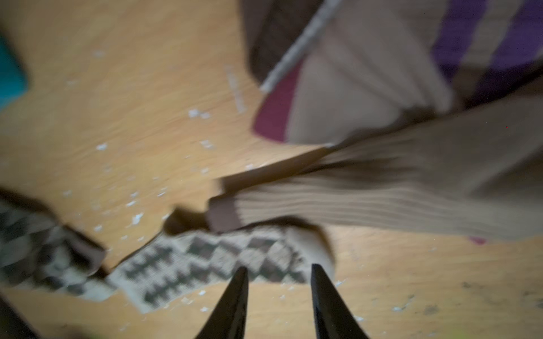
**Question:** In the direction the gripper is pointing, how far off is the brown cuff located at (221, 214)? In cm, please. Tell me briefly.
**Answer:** Around 6.6 cm forward.

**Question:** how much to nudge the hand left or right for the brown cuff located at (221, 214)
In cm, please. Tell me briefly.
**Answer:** 4.6 cm left or so.

